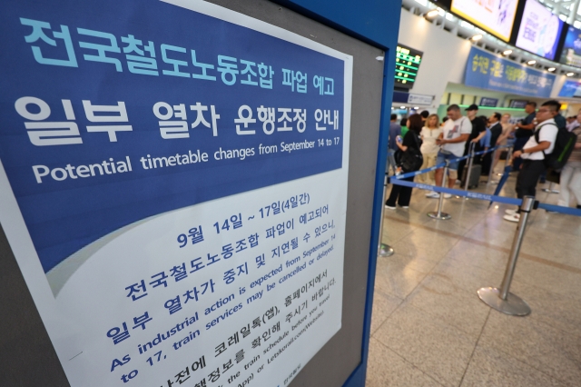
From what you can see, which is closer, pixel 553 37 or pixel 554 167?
pixel 554 167

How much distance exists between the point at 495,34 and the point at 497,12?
570 millimetres

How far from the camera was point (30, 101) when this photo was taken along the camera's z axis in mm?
332

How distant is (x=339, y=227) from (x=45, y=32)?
838 mm

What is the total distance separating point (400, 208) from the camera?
444 cm

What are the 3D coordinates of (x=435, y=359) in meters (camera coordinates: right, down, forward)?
(0.95, 1.09, 1.66)

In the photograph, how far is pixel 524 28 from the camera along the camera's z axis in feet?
29.7

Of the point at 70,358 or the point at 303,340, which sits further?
the point at 303,340

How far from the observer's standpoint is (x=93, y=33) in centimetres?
36

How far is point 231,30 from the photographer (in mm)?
503

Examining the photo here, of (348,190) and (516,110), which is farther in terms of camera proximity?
(516,110)

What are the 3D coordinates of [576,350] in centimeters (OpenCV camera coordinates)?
(192, 106, 170)

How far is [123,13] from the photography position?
15.1 inches

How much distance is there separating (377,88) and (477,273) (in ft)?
8.36

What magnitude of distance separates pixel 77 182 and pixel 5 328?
9.2 inches

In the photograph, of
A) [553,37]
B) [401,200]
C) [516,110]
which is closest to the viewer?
[401,200]

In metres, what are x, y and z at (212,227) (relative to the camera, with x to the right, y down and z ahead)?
(-0.17, 0.07, 0.55)

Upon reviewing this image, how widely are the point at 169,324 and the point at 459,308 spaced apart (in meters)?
2.37

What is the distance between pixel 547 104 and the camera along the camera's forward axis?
3248mm

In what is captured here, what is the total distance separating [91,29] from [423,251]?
333 cm

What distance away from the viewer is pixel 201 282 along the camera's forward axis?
0.56 m

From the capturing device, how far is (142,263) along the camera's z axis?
470 millimetres

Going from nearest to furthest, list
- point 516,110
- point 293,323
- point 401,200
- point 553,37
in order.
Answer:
point 293,323
point 401,200
point 553,37
point 516,110
